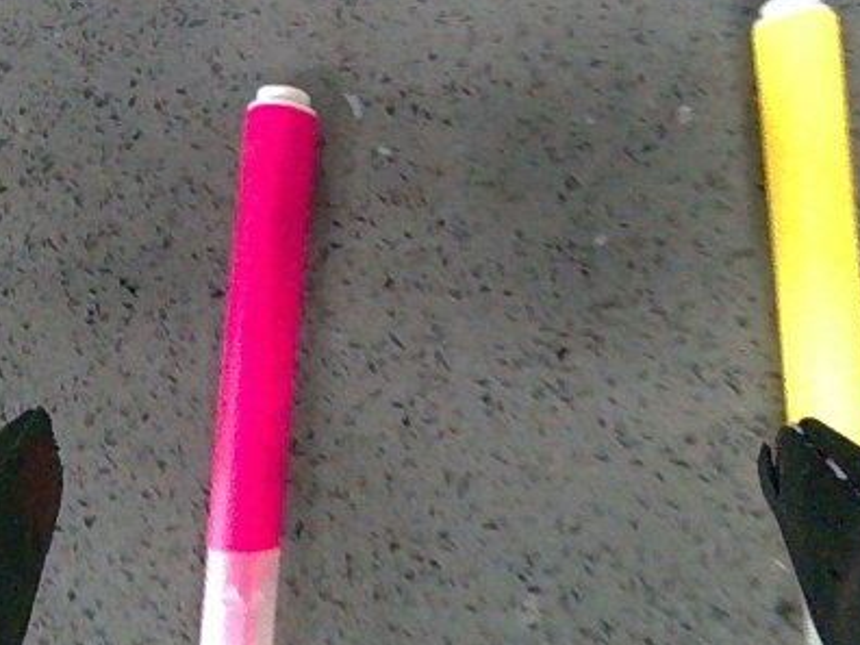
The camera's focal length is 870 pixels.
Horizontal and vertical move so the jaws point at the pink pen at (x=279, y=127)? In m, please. left by 0.019 / up by 0.001
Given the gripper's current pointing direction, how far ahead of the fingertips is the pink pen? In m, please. 0.092
